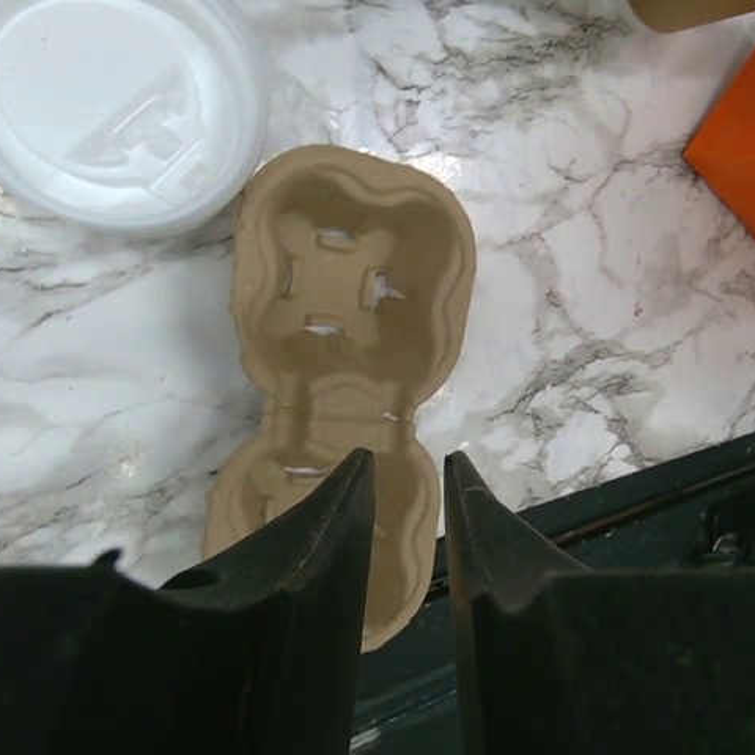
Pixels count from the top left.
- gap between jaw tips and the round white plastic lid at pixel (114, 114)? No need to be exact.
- Something like 6 in.
